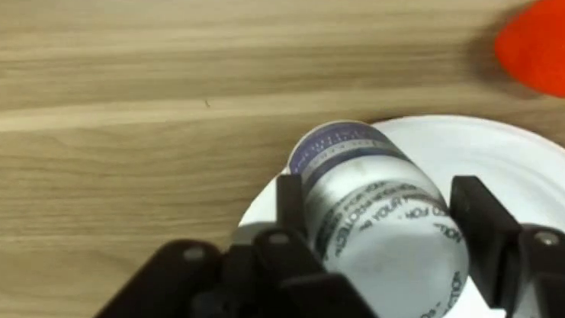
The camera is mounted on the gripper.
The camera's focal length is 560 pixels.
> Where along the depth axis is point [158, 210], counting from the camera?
Roughly 30.9 centimetres.
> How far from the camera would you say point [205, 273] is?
Roughly 11.2 centimetres.
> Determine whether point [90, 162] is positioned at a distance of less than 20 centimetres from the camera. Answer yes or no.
No.
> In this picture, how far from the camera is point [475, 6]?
Roughly 25.4 centimetres.
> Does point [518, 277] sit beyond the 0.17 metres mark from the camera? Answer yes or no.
No.
